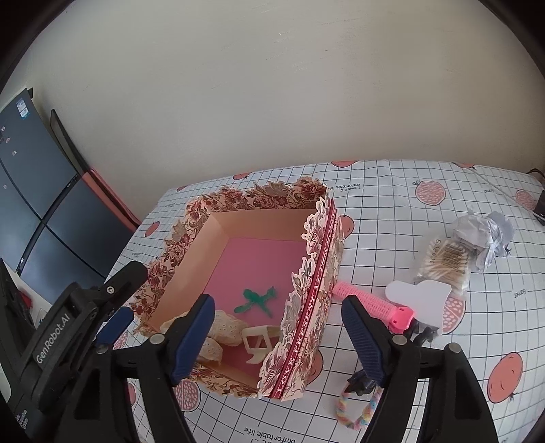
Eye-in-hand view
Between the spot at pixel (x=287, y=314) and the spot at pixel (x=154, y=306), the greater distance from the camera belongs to the spot at pixel (x=154, y=306).
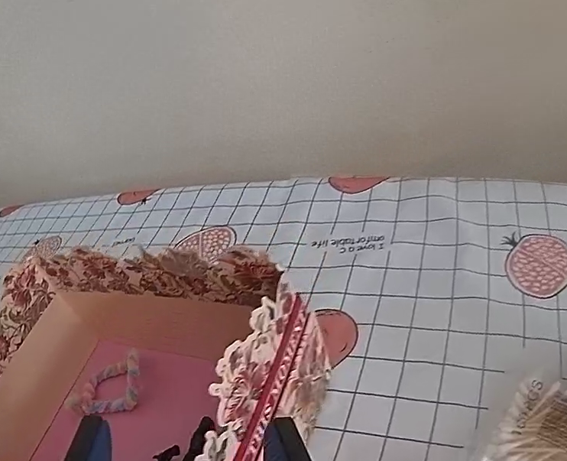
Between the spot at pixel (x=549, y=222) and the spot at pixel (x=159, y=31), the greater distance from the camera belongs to the spot at pixel (x=159, y=31).
